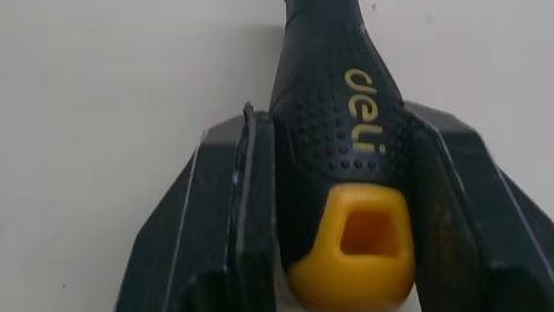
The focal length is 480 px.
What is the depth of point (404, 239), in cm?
7.1
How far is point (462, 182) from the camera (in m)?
0.064
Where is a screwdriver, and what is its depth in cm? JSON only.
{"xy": [343, 157], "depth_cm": 7.3}
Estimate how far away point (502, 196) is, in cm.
6.3
